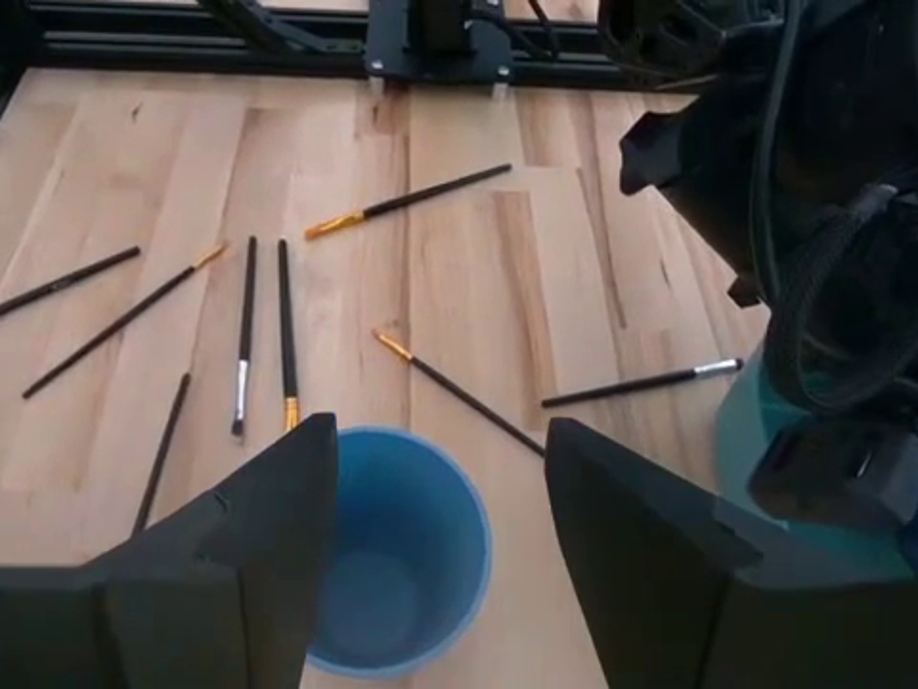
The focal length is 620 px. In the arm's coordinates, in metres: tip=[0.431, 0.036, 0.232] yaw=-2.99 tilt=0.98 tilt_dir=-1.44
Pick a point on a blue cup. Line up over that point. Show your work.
Blue cup: at (394, 552)
Going straight down, the gripper lands at: (397, 669)
Gap right in the picture ≈ -0.002 m
Gap up in the picture ≈ 0.054 m
Picture right, in the arm's axes = (cos(yaw), sin(yaw)) = (cos(-2.99), sin(-2.99)) = (-0.989, -0.151)
Picture up, in the arm's axes = (-sin(yaw), cos(yaw)) = (0.151, -0.989)
Move = gap right × picture right + gap up × picture up = -0.002 × (-0.989, -0.151) + 0.054 × (0.151, -0.989) = (0.010, -0.053) m
Goal = tip + move = (0.431, 0.036) + (0.010, -0.053) = (0.441, -0.017) m
Distance to move = √(0.010² + (-0.053)²) = 0.054 m
Already lined up (within 0.02 m)? 0.054 ≥ 0.02, so no
